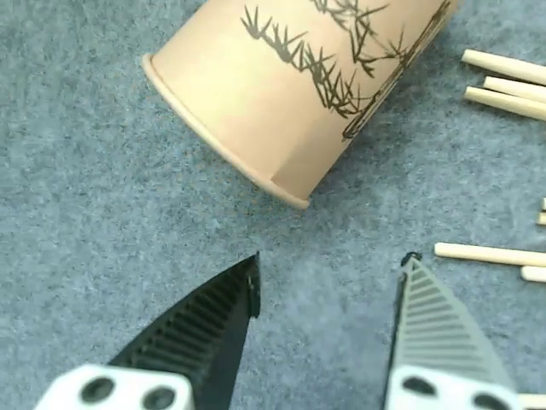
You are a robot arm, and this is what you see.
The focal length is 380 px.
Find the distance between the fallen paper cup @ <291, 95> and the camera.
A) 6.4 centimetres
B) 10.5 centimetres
B
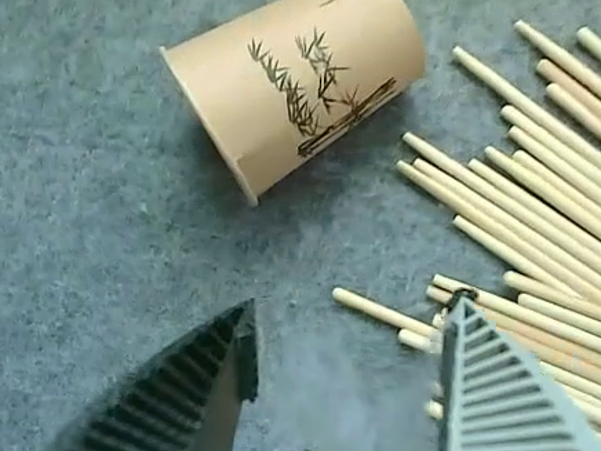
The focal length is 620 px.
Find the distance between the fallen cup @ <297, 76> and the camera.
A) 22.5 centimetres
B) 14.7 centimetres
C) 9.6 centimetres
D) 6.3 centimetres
A
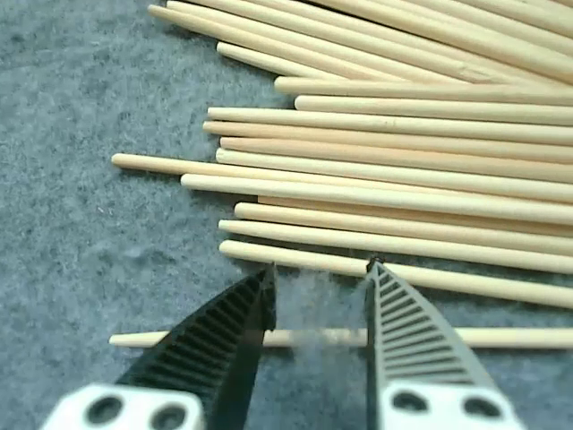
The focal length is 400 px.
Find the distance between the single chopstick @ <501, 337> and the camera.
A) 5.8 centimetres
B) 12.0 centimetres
B
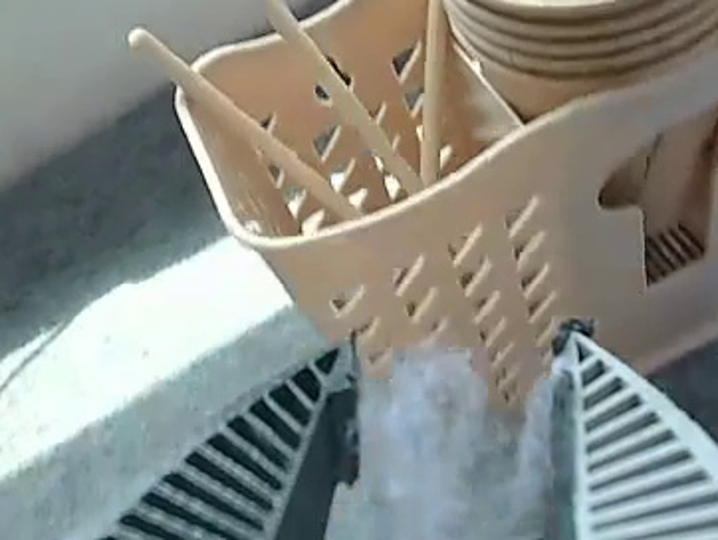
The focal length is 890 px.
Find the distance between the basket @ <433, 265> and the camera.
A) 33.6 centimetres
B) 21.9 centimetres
B
